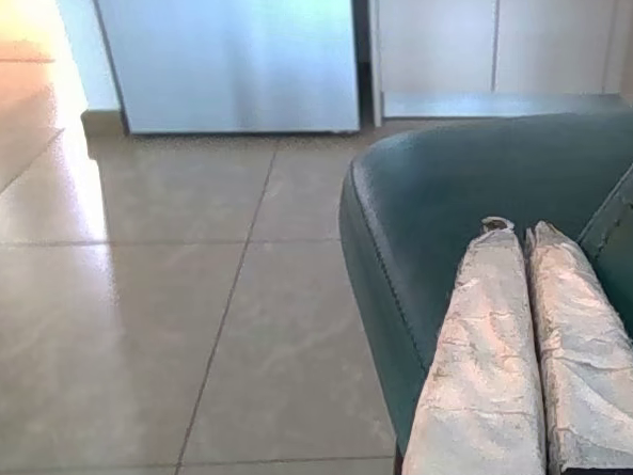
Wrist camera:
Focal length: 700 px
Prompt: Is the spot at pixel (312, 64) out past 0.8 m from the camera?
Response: yes

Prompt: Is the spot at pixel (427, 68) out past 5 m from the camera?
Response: no

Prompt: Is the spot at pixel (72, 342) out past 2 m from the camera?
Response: no

